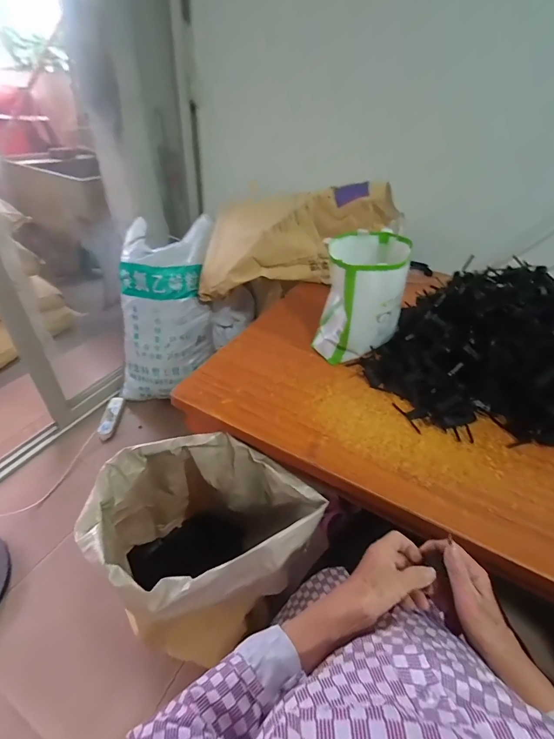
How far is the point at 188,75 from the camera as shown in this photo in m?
1.22

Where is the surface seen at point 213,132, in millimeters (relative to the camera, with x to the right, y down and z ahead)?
(-249, -927, 1336)

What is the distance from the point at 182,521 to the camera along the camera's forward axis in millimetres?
903

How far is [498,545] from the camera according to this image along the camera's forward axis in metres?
0.49

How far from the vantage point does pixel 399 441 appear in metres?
0.63

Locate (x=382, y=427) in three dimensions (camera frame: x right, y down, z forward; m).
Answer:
(0.202, 0.111, 0.655)

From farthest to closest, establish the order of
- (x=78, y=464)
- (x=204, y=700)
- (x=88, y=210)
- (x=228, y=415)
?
(x=88, y=210) → (x=78, y=464) → (x=228, y=415) → (x=204, y=700)

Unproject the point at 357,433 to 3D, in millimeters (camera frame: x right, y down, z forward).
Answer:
(150, 119, 639)

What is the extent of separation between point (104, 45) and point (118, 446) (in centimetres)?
140.3

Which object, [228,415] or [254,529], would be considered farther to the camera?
[254,529]

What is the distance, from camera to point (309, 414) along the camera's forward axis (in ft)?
2.18

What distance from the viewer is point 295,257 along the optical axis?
1.03 meters

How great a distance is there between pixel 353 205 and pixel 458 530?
0.80 metres

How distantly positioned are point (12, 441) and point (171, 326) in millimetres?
749

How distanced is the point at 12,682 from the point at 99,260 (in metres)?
1.60

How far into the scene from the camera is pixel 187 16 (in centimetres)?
110.7

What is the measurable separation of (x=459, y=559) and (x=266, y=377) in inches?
17.86

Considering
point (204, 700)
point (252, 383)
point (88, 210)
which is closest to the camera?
point (204, 700)

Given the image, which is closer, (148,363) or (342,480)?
(342,480)

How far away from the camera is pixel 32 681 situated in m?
0.82

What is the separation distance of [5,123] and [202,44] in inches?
51.74

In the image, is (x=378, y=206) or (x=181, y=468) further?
(x=378, y=206)

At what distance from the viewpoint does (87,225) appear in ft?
5.19
